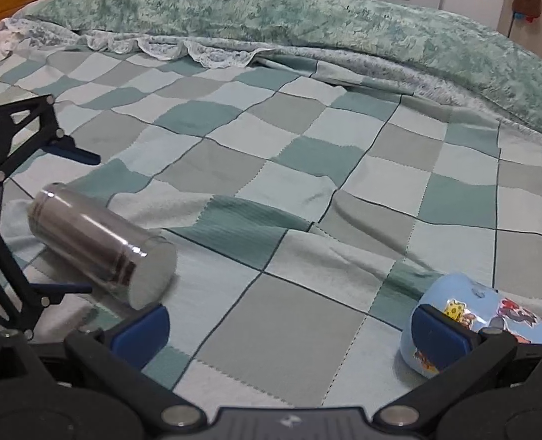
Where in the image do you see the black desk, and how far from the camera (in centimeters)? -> No black desk in this image
Find a steel cup and give the pixel. -> x=102, y=243
How far away does the rumpled green blanket near x=341, y=19 sit from the point where this was shot, in centimeters? Leave out the unit. -> 71.9
Point to the light blue cartoon cup, then give the depth in centimeters. -> x=486, y=318, 21.1 cm
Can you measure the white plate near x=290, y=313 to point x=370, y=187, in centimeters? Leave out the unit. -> Not visible
